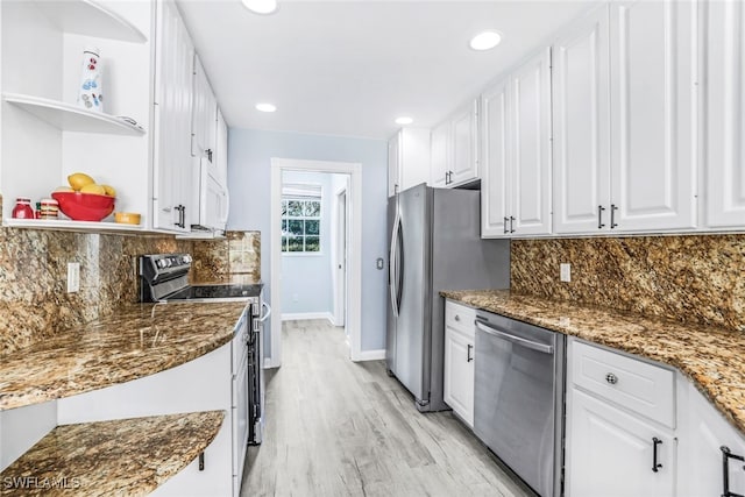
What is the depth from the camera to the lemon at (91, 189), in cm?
122.9
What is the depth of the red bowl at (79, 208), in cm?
119.4
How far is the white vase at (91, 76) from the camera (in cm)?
127.8
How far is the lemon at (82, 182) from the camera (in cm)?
124.2
